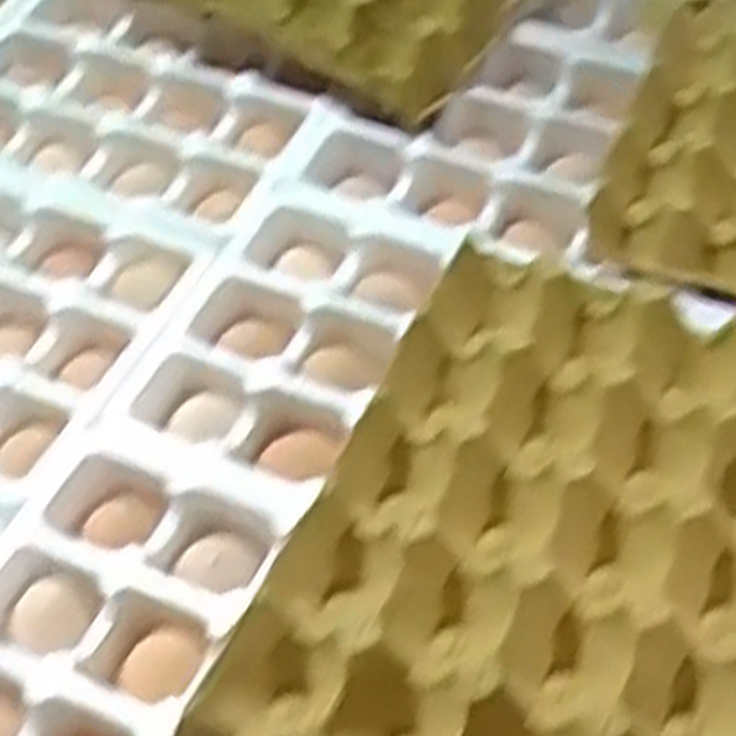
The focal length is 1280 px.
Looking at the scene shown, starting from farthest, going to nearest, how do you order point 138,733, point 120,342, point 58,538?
point 120,342, point 58,538, point 138,733

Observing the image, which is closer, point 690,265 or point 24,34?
point 690,265

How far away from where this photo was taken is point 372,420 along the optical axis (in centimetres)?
55.9

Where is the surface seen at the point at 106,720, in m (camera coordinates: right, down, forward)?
(-0.113, 0.154, 0.580)

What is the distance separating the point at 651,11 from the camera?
87.1cm

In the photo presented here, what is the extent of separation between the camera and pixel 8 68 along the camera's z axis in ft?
2.939

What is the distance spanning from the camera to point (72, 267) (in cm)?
79.8

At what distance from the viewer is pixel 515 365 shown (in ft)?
1.837

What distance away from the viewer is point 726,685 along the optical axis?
47.7cm

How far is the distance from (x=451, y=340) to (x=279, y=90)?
28.7 cm

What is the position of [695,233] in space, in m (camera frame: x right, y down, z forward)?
(0.174, -0.072, 0.667)

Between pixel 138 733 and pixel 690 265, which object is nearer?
pixel 138 733

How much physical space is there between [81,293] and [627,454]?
34.0 cm

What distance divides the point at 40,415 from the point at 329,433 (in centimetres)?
15.5

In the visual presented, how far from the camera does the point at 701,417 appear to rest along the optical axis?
536 mm

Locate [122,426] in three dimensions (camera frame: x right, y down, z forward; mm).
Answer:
(-125, 30, 678)

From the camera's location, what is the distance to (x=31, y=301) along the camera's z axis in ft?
2.497

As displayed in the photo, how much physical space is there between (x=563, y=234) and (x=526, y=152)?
64 mm

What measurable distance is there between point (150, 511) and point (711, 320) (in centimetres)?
31.4

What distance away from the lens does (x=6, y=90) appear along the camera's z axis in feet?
2.848

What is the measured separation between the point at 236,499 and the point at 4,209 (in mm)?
302

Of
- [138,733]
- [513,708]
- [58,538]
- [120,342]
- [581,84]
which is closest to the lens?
[513,708]

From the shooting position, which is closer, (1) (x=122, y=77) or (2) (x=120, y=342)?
(2) (x=120, y=342)
